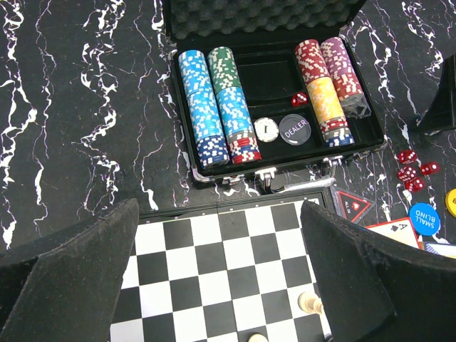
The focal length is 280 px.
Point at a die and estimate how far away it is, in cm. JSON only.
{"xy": [407, 156], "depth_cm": 43.5}
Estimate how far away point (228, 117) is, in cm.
38.4
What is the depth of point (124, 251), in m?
0.130
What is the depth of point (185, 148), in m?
0.407
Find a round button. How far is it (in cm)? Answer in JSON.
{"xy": [295, 130], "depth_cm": 42.6}
